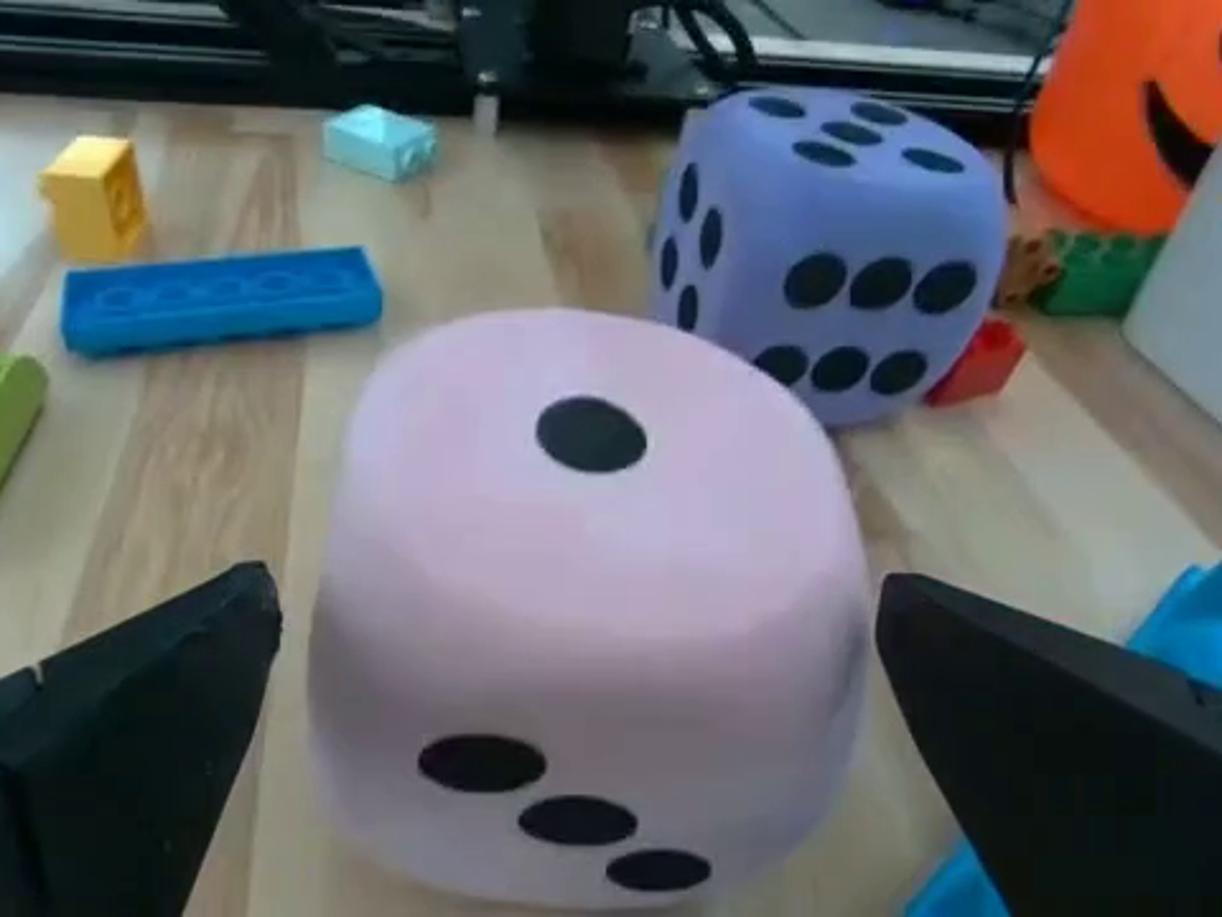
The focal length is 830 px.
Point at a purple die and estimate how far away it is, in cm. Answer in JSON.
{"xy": [828, 243], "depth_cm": 21.4}
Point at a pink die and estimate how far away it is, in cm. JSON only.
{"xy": [591, 620], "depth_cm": 9.9}
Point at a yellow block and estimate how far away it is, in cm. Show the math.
Position in the image: (87, 182)
Endpoints: (51, 209), (141, 189)
Size in pixels = sqrt((141 - 51)^2 + (209 - 189)^2) = 92 px
Physical size: about 3.2 cm
Depth = focal length * physical size / size in pixels = 830 * 3.2 / 92 = 28.9 cm
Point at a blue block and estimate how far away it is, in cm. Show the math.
Position in the image: (174, 304)
Endpoints: (63, 315), (377, 286)
Size in pixels = sqrt((377 - 63)^2 + (315 - 286)^2) = 315 px
Physical size: about 9.7 cm
Depth = focal length * physical size / size in pixels = 830 * 9.7 / 315 = 25.6 cm
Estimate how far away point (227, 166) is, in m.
0.358
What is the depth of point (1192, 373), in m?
0.293
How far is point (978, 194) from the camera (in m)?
0.221
